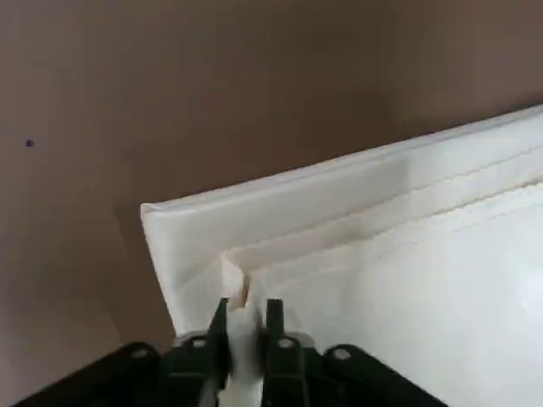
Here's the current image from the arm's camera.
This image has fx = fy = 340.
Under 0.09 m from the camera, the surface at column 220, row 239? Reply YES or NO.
NO
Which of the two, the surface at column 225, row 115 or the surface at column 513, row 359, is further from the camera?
the surface at column 513, row 359
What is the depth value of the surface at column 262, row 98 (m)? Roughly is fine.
0.17 m
